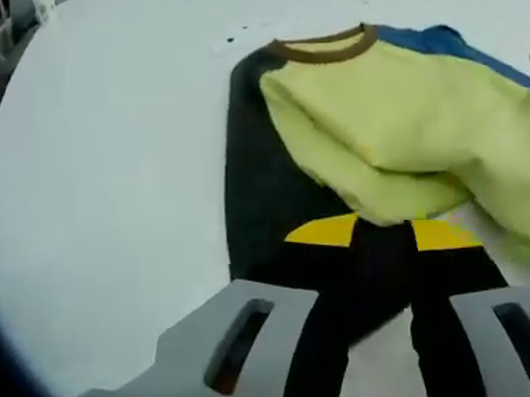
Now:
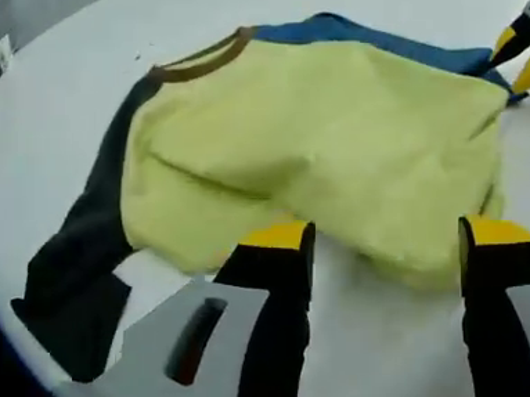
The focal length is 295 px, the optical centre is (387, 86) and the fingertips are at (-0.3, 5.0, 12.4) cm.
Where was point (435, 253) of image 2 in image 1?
out of view
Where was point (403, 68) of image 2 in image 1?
[521, 92]
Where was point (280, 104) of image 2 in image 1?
[425, 108]
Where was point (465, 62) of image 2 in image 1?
out of view
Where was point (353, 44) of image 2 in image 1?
[473, 64]
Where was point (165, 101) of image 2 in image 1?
[297, 79]
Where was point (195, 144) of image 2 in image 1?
[349, 125]
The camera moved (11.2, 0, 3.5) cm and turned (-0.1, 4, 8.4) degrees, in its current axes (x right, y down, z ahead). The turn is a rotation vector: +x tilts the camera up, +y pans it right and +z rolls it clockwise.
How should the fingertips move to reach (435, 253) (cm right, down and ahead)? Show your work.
In image 1: out of view, so can't triangulate
Estimated depth: about 12.5 cm
Right of the camera: about 2.3 cm
Down from the camera: about 8.1 cm
Offset = (right, down, depth) - fingertips = (2.3, 8.1, 12.5) - (-0.3, 5.0, 12.4) = (2.6, 3.1, 0.1) cm
If I closed now, would that point be between the fingertips? no
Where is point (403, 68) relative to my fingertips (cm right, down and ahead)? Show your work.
In image 1: (521, 92)
Lens distortion: too large to triangulate
Estimated depth: about 28.0 cm
Right of the camera = (x - centre x) * depth / focal length = (403 - 387) * 28.0 / 295 = 1.5 cm
Down from the camera = (y - centre y) * depth / focal length = (68 - 86) * 28.0 / 295 = -1.7 cm
Offset = (right, down, depth) - fingertips = (1.5, -1.7, 28.0) - (-0.3, 5.0, 12.4) = (1.8, -6.7, 15.6) cm
If I closed now, would that point be between the fingertips? no
